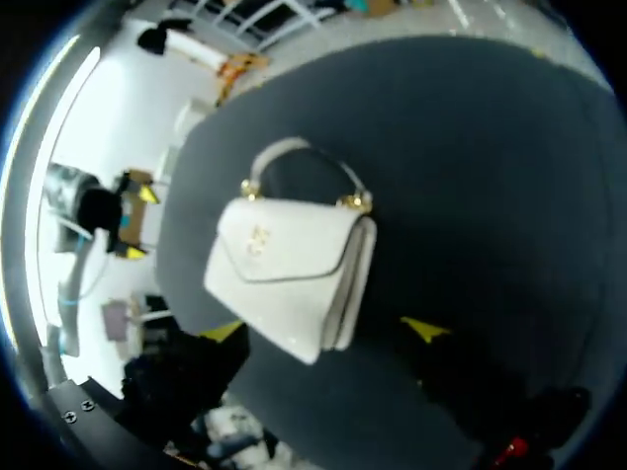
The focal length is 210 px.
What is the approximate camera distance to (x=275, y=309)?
0.17 meters

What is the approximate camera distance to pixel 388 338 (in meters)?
0.17

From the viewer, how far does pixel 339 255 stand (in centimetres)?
15.1

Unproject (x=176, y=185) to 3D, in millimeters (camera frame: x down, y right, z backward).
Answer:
(-198, -532, -677)

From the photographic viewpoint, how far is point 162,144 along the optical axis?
6.260 ft

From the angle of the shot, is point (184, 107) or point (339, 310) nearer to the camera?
point (339, 310)

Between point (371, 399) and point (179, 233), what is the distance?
24.60 inches

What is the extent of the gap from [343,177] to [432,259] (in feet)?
0.42

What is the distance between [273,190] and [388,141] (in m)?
0.17

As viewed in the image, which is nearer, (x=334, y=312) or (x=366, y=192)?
(x=334, y=312)

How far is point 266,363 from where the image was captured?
0.25m

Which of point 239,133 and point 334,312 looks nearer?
point 334,312

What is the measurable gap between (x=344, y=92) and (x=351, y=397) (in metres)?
0.38

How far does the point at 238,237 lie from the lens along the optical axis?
0.23 metres

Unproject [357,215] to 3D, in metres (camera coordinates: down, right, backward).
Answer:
(-0.015, 0.034, -0.160)

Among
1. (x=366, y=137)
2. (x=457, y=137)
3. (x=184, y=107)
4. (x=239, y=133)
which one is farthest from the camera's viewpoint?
(x=184, y=107)

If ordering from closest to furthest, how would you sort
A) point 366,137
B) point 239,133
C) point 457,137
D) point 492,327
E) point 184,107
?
point 492,327 → point 457,137 → point 366,137 → point 239,133 → point 184,107

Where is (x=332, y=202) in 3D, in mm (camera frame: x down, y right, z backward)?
(-35, 21, -229)

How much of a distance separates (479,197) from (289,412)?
0.34 meters

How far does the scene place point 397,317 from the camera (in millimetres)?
168

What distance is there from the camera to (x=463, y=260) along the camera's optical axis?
0.14 m

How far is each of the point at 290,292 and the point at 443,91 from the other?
26.8 cm

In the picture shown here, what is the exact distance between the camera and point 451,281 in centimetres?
14.5
